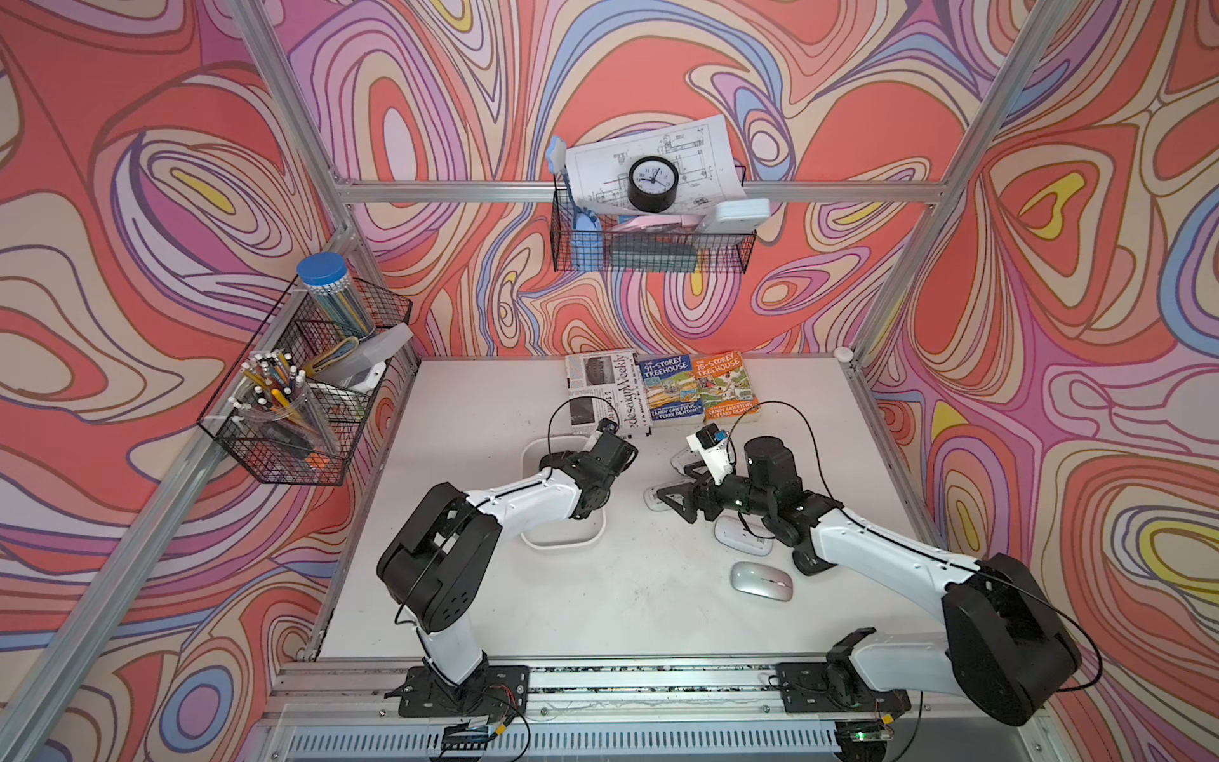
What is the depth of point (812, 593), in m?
0.856
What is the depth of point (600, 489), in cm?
69.2
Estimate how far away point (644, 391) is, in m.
1.104
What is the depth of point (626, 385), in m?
1.116
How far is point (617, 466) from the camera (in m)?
0.749
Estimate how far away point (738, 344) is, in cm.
125.6
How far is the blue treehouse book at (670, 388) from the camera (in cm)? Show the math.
Edge pixels: (645, 393), (696, 382)
Physical size ≈ 12.6 cm
Size in the image = √((696 - 645)² + (393 - 382)²) = 52 px
Focal length ≈ 470 px
Depth = focal length × physical size / size in the image = 470 × 12.6 / 52 = 113.9 cm
